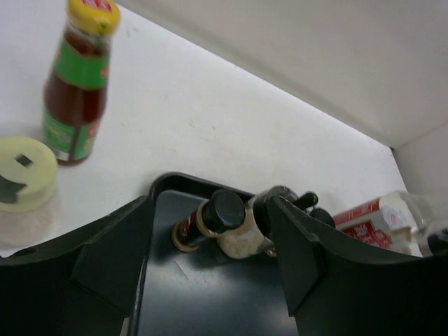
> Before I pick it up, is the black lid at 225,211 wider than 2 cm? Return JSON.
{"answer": true}
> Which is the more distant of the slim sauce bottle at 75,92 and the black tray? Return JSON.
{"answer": "black tray"}
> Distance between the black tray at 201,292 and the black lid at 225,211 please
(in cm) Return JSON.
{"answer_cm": 12.3}
